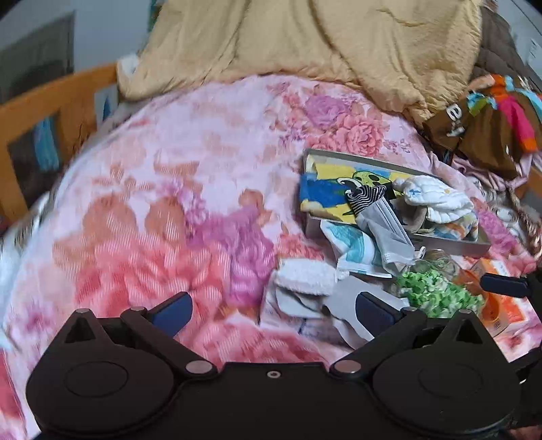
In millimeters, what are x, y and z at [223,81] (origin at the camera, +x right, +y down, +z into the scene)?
(-133, -403, 573)

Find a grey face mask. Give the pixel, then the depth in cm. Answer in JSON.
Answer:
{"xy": [389, 233], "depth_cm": 27.8}

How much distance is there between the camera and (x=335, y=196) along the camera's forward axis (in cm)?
43.8

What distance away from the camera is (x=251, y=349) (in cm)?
19.3

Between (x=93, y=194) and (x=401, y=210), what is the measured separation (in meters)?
0.428

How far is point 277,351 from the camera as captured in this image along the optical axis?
0.648ft

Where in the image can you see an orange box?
(503,302)

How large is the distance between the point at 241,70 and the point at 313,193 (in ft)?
1.452

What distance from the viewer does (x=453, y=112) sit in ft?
1.757

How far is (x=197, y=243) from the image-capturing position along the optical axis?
231mm

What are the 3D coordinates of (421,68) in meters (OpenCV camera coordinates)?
(0.514, -0.578, 0.635)

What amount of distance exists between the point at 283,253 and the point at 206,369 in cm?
24.9

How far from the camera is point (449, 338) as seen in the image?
64 mm

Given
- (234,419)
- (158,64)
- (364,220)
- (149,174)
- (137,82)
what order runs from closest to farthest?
(234,419) < (149,174) < (364,220) < (137,82) < (158,64)

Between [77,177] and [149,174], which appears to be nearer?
[77,177]

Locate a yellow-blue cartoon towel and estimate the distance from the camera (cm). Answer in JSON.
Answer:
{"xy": [339, 193], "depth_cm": 44.7}

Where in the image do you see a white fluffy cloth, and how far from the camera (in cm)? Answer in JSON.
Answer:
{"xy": [305, 275], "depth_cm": 22.6}

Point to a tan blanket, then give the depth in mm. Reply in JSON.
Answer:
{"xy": [321, 44], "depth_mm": 635}

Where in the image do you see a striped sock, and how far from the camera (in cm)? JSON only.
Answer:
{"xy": [364, 195], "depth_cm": 40.7}

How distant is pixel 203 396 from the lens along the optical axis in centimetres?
4.8

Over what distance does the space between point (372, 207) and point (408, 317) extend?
0.812ft

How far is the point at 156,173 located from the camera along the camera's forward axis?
0.252 meters

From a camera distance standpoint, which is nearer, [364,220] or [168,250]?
[168,250]
